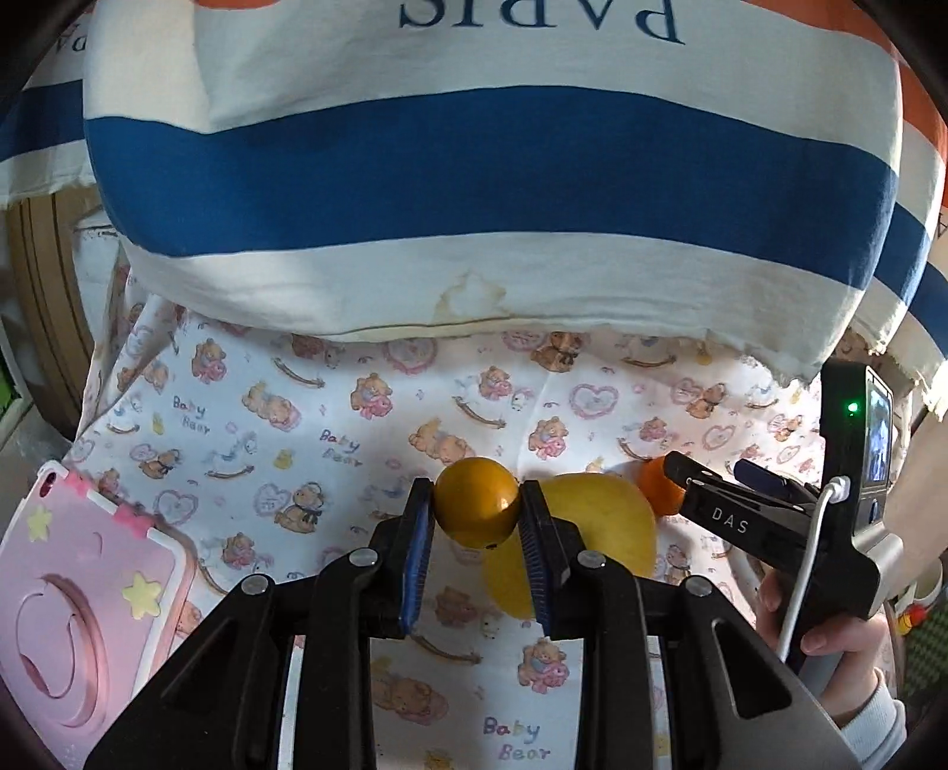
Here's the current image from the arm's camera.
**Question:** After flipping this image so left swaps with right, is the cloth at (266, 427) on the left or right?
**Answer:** right

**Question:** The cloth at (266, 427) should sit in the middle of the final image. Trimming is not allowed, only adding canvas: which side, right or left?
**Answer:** left

